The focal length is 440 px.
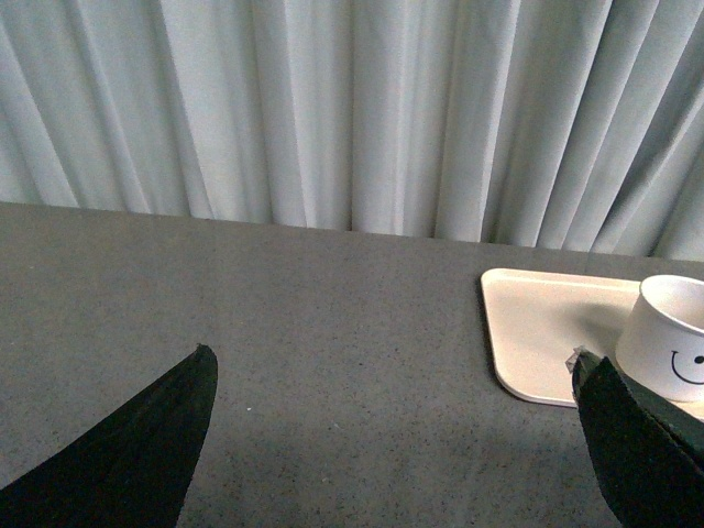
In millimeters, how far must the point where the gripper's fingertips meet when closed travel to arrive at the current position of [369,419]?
300

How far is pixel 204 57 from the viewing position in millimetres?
586

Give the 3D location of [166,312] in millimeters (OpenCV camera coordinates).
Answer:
(-216, 50, 511)

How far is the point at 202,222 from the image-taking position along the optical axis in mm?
736

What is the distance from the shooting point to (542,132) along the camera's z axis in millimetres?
569

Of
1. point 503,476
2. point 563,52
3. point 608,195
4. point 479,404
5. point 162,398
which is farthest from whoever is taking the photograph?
point 608,195

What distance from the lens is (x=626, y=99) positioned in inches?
20.72

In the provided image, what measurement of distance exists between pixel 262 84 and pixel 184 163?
0.592ft

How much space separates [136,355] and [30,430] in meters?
0.107

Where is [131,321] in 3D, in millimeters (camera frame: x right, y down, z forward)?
(-250, 58, 496)

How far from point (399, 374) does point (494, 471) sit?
12.3 centimetres

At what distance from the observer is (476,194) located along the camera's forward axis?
63.9 centimetres

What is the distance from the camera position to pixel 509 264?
627 millimetres

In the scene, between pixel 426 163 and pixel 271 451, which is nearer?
pixel 271 451

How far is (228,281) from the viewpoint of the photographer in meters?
0.575

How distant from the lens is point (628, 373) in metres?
0.427

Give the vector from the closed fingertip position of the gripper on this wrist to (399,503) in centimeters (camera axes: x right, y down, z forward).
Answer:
(2.6, 14.7, 21.4)

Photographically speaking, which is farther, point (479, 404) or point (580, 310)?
point (580, 310)

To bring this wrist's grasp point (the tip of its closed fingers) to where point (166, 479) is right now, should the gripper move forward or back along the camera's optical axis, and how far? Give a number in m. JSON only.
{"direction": "back", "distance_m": 0.022}

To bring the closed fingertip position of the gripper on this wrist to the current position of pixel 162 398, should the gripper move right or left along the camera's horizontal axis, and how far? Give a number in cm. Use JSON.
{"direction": "left", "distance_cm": 4.3}

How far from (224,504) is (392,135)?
483 mm

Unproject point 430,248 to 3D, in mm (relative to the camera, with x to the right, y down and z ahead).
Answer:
(120, -34, 671)

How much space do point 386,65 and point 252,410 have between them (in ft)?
1.430

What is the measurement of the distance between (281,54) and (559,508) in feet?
1.846

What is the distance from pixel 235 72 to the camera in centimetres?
61.3

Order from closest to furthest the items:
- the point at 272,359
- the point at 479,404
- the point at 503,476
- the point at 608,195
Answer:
the point at 503,476
the point at 479,404
the point at 272,359
the point at 608,195

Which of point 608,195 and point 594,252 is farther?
point 594,252
